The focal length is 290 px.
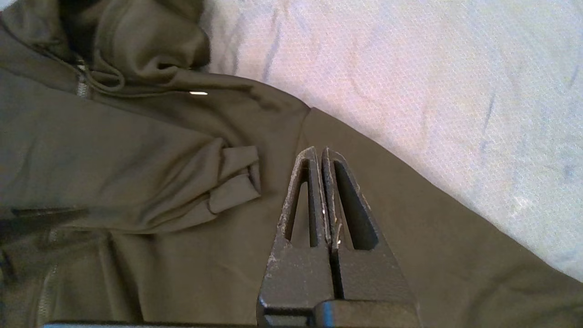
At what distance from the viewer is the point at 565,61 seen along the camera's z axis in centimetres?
44.8

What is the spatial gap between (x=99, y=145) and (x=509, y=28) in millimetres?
609

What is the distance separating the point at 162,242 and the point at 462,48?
499 millimetres

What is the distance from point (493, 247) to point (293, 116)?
309 millimetres

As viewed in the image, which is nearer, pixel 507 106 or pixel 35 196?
pixel 35 196

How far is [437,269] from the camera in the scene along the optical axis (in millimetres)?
360

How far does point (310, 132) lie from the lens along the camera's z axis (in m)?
0.370

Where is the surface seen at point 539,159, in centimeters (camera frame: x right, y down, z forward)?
(35.6, -0.9, 42.0)

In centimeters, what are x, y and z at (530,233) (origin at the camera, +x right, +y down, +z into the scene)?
(32.8, 9.5, 40.0)

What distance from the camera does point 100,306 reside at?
1.049 ft

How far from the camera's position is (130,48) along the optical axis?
33.3 centimetres

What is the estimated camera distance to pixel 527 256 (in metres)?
0.379

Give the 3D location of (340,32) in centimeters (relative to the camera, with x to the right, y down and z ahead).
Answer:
(6.9, -19.3, 42.5)

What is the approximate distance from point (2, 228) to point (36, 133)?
0.110m

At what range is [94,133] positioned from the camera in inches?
13.63

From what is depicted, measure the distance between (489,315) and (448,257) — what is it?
8.6 centimetres

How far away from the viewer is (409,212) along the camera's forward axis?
369 mm

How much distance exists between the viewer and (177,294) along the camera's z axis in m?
0.330

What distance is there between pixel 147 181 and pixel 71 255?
0.123 metres
